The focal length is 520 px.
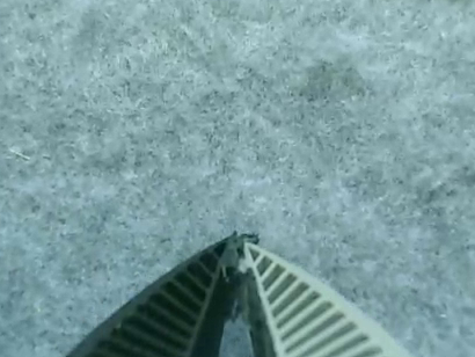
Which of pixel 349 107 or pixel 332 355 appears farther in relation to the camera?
pixel 349 107

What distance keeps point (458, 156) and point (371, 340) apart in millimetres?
68

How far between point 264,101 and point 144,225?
1.85 inches

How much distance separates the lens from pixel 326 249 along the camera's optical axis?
0.138 m

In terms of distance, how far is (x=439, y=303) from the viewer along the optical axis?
13.4cm

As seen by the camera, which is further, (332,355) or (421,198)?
(421,198)

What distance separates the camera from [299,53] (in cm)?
14.4

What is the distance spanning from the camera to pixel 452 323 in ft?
0.438

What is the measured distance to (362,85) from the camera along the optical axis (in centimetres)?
14.1

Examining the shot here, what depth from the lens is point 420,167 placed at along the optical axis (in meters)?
0.138

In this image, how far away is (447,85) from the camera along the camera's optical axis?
0.140 meters

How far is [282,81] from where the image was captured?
0.143m

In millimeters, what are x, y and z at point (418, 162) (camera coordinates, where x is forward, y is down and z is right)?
(138, -4, 49)

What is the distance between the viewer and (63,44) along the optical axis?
0.492ft

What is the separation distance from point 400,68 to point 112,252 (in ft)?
0.305

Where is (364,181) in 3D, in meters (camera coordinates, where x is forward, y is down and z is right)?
(0.139, 0.001, 0.034)

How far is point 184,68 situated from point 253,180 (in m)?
0.037

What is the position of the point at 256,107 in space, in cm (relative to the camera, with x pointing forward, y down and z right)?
(14.3, -2.0, 0.5)

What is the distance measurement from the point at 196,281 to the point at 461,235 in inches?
2.82

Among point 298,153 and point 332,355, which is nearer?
point 332,355

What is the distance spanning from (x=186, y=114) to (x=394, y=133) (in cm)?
5.7
